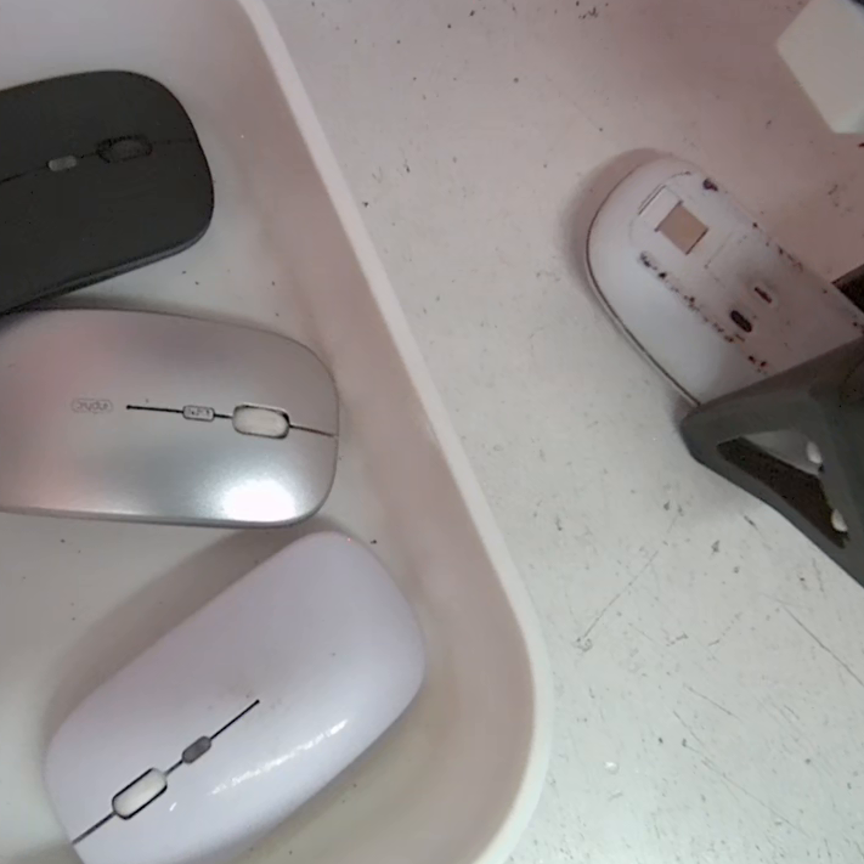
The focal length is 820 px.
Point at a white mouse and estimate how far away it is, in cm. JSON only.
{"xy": [252, 704], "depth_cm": 22.1}
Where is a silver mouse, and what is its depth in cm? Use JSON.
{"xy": [113, 414], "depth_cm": 22.7}
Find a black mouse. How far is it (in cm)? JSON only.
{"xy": [49, 187], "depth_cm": 23.7}
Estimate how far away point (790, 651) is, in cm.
26.6
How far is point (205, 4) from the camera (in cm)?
21.5
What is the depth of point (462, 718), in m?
0.230
